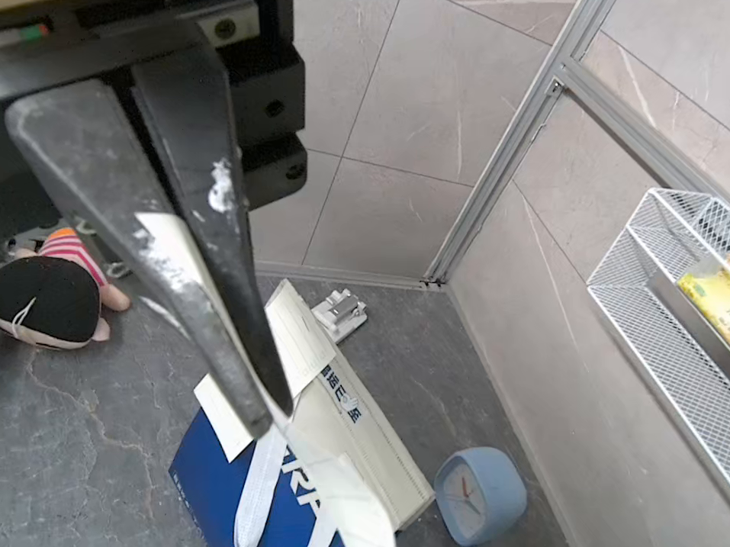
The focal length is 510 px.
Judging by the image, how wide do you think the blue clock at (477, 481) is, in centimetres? approximately 10.6 cm
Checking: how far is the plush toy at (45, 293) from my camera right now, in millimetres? approximately 533 mm
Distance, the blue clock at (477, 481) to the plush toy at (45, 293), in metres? approximately 0.504 m
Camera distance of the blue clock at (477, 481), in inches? approximately 23.3 in
